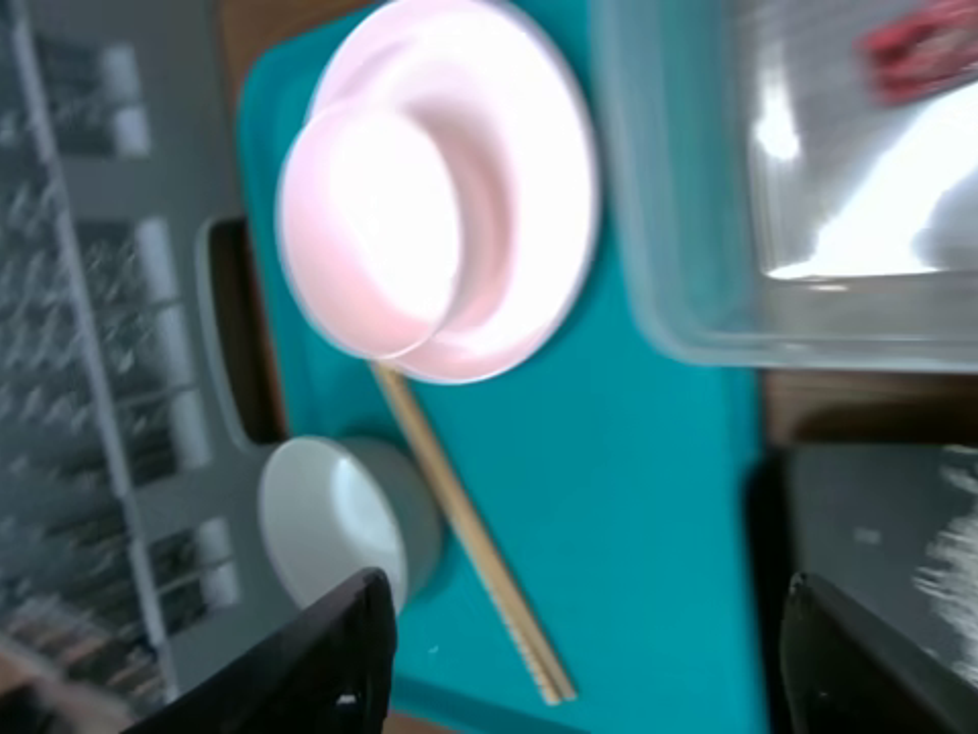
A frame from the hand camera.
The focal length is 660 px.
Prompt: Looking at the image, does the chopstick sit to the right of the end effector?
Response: No

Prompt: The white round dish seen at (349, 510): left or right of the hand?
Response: Left

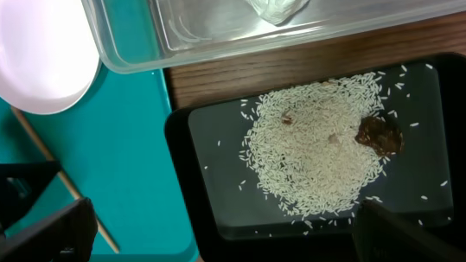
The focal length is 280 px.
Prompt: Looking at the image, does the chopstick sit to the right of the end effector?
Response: No

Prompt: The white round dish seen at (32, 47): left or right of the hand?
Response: Left

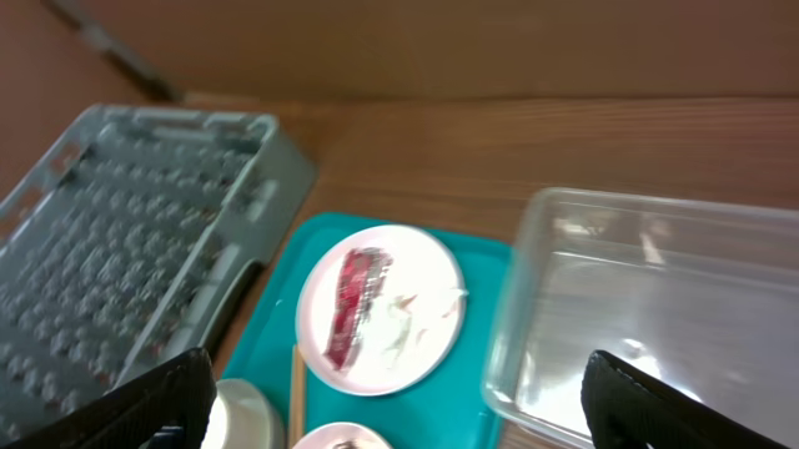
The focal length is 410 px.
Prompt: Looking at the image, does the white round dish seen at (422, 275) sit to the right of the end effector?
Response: Yes

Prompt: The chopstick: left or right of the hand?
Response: Left

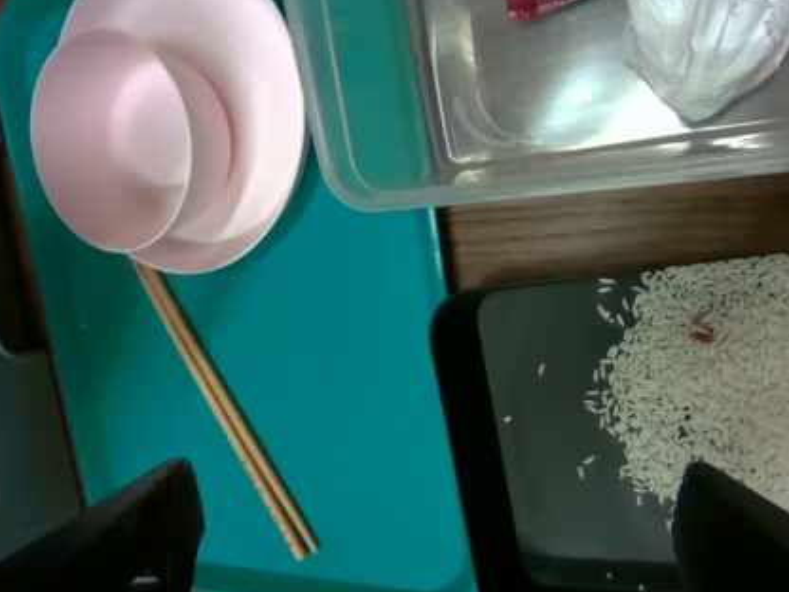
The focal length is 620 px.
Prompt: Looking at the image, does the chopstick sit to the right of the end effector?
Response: No

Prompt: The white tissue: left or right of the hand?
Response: Right

